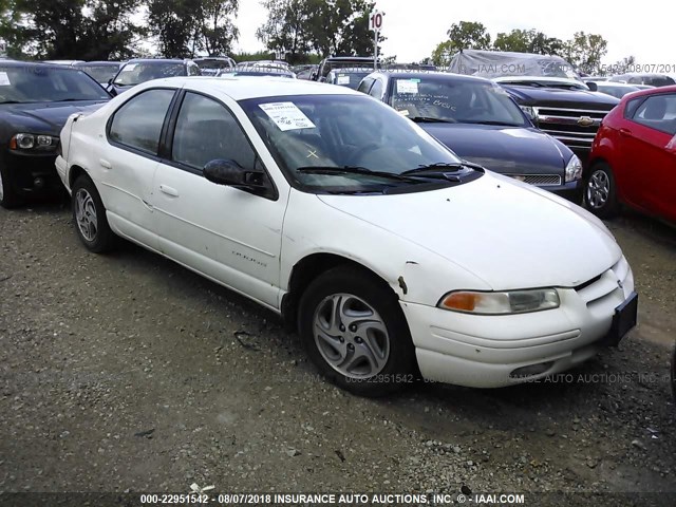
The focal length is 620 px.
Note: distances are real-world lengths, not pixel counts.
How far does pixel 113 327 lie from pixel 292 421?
1540 millimetres

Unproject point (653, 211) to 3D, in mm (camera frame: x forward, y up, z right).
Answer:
(5875, 392, 2965)

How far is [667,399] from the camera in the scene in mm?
3250

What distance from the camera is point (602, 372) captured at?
11.4 feet

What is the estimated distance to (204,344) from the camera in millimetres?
3740

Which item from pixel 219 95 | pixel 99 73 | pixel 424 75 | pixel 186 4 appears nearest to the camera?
pixel 219 95

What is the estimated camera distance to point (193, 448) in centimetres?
279

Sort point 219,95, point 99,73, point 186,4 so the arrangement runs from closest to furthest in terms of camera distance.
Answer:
point 219,95
point 99,73
point 186,4

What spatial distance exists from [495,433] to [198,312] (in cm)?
213

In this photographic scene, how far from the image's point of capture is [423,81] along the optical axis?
704 cm

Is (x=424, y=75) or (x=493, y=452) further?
(x=424, y=75)

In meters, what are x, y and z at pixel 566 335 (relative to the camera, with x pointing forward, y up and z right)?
(2.81, -0.37, 1.03)

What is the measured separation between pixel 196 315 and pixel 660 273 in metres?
3.76

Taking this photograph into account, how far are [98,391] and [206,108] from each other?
6.06ft

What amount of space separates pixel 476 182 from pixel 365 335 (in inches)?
49.6

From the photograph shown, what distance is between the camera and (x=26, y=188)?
6164 millimetres

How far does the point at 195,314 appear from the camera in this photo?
13.6 ft

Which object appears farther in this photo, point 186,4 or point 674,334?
point 186,4

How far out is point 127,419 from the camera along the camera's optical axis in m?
2.99

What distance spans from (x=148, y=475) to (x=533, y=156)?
4532mm

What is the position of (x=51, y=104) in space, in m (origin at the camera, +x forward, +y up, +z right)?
(6.91, 1.65, -3.17)

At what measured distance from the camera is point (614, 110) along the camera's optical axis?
6820mm

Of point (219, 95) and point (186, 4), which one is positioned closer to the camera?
point (219, 95)
